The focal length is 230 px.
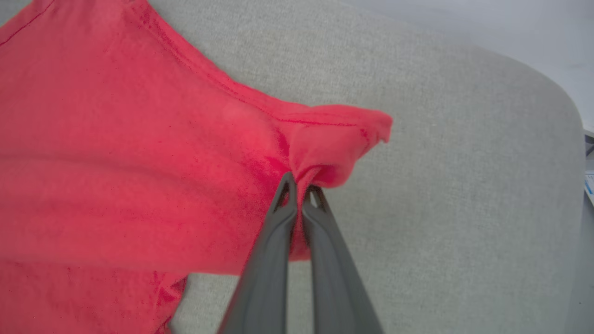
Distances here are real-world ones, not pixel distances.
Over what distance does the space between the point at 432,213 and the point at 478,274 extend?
0.273 feet

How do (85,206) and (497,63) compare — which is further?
(497,63)

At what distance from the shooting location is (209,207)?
180 mm

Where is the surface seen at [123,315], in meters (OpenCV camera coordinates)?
(-0.136, 0.120, 0.171)

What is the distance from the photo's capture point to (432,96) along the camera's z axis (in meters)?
0.23

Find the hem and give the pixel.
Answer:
[338,118]

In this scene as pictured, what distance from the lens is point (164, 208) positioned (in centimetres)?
17.5

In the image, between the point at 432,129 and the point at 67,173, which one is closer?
the point at 67,173

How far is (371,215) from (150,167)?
195 millimetres

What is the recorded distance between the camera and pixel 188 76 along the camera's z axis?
20.2 centimetres

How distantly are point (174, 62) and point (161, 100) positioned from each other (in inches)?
1.49

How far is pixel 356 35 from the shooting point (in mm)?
232

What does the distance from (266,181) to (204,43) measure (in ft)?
0.46

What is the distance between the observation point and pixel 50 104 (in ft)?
0.59

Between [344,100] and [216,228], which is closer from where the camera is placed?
[216,228]

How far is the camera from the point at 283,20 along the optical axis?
222 mm

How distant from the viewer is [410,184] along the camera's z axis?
0.710ft

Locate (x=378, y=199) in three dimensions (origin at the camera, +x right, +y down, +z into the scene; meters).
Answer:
(0.077, 0.032, 0.209)
